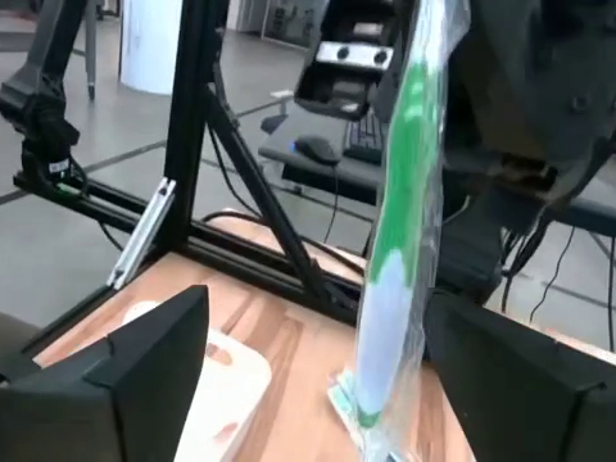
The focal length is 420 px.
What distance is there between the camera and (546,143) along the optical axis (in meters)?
0.142

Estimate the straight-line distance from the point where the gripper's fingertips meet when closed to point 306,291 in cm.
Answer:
44.4

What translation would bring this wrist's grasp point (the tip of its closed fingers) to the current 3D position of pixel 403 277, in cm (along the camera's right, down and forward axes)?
(2.5, -0.6, 1.3)

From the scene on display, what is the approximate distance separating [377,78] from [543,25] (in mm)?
72

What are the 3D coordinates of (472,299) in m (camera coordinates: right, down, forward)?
(0.184, 0.077, 0.481)

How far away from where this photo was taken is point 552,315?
8.088ft

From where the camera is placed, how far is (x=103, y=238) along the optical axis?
1.947m

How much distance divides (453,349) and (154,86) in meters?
4.627

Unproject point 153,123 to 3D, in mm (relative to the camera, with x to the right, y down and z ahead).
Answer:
(-1342, -927, 3519)

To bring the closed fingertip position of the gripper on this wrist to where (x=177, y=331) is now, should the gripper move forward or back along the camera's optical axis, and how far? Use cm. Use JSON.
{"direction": "back", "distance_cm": 3.0}

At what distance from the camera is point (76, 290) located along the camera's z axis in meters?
1.600

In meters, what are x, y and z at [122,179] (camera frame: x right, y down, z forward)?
(-1.163, -0.325, 2.530)

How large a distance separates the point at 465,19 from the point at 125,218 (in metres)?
0.570

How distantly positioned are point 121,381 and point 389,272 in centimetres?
8.3

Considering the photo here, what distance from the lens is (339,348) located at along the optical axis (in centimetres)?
50.2

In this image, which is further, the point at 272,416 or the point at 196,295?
the point at 272,416

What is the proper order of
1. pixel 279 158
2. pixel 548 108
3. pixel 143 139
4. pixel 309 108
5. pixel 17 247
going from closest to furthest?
pixel 548 108
pixel 309 108
pixel 279 158
pixel 17 247
pixel 143 139

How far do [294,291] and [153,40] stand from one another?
410.2cm

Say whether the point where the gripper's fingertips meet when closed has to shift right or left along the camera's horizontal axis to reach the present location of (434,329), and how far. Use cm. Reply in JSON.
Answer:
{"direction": "right", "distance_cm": 2.8}

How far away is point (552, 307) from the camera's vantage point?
254.1 cm

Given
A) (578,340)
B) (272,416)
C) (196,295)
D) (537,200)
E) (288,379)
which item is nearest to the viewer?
(196,295)

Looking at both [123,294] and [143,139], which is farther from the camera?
[143,139]

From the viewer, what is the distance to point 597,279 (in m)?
3.061

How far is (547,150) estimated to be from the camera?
0.470 feet

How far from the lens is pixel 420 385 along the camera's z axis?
48.2 cm

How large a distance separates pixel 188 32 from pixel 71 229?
182.4 centimetres
